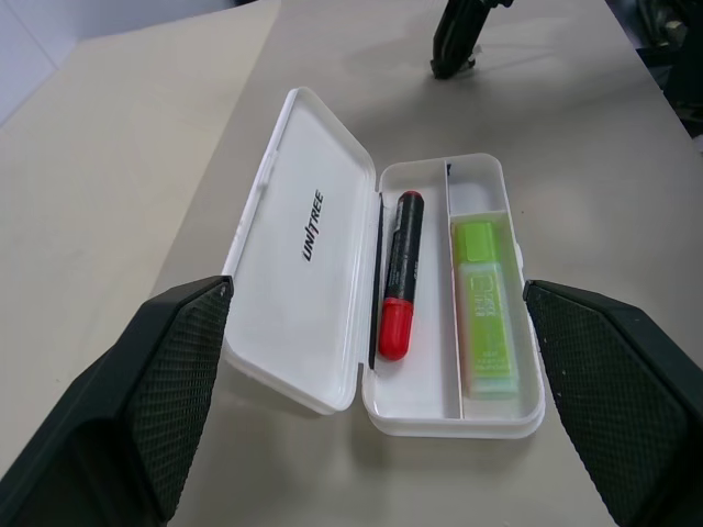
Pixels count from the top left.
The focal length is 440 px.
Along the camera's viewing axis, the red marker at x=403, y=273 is 10.1 inches out.
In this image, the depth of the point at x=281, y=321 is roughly 7.5 inches.
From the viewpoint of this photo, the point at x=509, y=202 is 11.7 inches away.
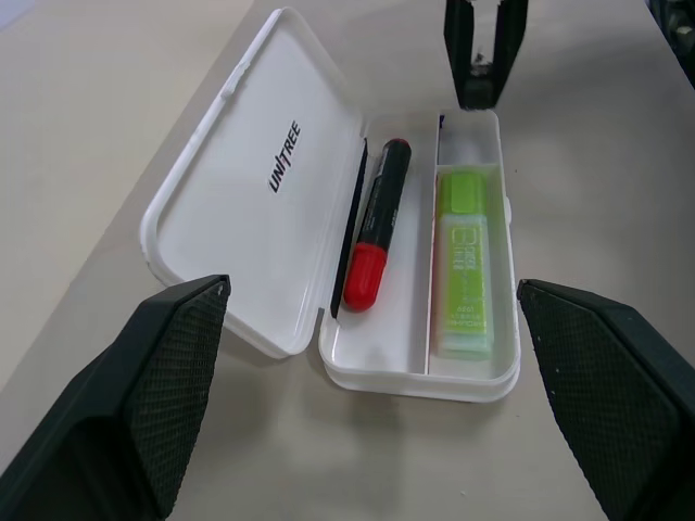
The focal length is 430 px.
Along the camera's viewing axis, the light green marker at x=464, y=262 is 8.5 inches out.
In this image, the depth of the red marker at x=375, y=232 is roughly 8.9 inches.
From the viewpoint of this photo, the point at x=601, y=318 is 2.9 inches away.
